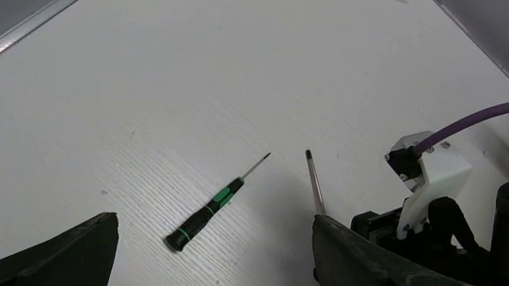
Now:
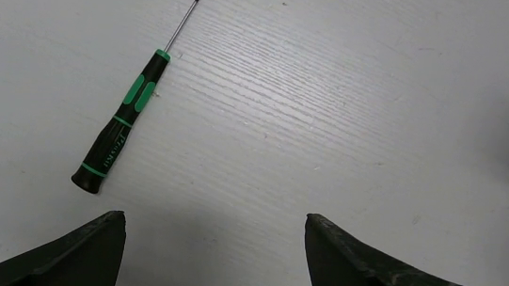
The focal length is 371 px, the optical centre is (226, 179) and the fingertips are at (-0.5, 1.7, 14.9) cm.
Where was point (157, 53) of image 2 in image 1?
[238, 178]
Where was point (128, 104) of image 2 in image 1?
[216, 201]
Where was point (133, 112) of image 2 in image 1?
[217, 206]
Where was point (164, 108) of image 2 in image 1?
[231, 212]
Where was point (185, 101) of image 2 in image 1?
[245, 212]
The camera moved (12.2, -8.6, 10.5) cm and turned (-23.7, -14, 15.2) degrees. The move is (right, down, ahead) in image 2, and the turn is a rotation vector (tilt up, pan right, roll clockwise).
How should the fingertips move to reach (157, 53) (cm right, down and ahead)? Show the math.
In image 1: (238, 178)
Lens distortion: small
With the camera's turn undone = (238, 178) rotated by (23.7, 14, -15.2) degrees = (314, -4)
Shift in x = 314 - 157 = 157 px
Pixels from centre = 314 - 226 = 88 px
Depth = (focal length * move right - pixels from centre * move ahead) / shift = (371 * 12.2 - 88 * 10.5) / 157 = (4526.2 - 924) / 157 = 3602.2 / 157 = 22.9 cm
Right of the camera = (x - centre x) * depth / focal length = (157 - 226) * 22.9 / 371 = -4.3 cm
Down from the camera = (y - centre y) * depth / focal length = (53 - 179) * 22.9 / 371 = -7.8 cm
Offset = (right, down, depth) - fingertips = (-4.3, -7.8, 22.9) - (-0.5, 1.7, 14.9) = (-3.8, -9.5, 8.0) cm
Would closing now pinch that exact spot? no
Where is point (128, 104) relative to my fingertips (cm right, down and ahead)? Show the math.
In image 1: (216, 201)
Lens distortion: small
With the camera's turn undone = (216, 201) rotated by (23.7, 14, -15.2) degrees = (295, 30)
Shift in x = 295 - 128 = 167 px
Pixels from centre = 295 - 226 = 69 px
Depth = (focal length * move right - pixels from centre * move ahead) / shift = (371 * 12.2 - 69 * 10.5) / 167 = (4526.2 - 724.5) / 167 = 3801.7 / 167 = 22.8 cm
Right of the camera = (x - centre x) * depth / focal length = (128 - 226) * 22.8 / 371 = -6.0 cm
Down from the camera = (y - centre y) * depth / focal length = (104 - 179) * 22.8 / 371 = -4.6 cm
Offset = (right, down, depth) - fingertips = (-6.0, -4.6, 22.8) - (-0.5, 1.7, 14.9) = (-5.5, -6.3, 7.9) cm
Would closing now pinch that exact spot? no
